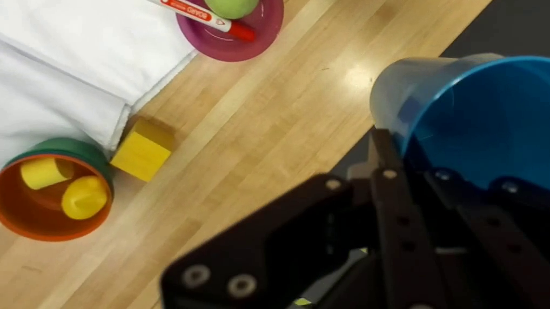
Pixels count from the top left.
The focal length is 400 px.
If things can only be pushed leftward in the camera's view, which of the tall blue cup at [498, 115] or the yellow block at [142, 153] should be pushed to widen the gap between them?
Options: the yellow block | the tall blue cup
the yellow block
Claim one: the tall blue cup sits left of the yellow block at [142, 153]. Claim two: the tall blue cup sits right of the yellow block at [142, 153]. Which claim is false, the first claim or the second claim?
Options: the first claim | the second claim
the first claim
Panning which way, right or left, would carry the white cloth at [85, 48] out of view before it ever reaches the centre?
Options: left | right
right
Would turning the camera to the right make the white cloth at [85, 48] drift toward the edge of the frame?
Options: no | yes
yes
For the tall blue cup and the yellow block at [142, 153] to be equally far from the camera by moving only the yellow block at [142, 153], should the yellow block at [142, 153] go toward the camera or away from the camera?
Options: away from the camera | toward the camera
toward the camera
